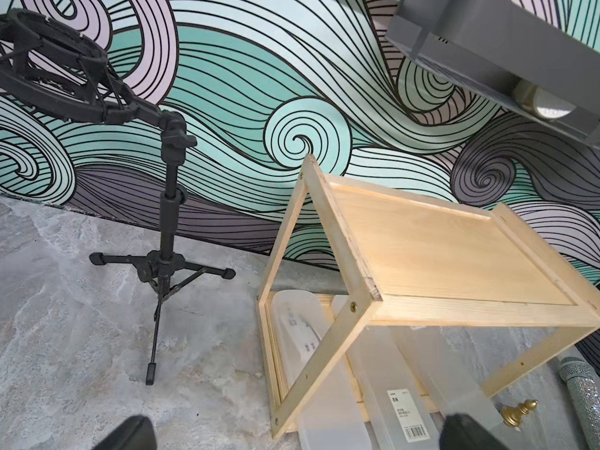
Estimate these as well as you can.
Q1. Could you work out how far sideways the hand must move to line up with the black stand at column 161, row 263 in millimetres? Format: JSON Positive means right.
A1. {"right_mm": -158}

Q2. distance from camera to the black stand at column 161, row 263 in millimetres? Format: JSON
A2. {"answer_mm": 350}

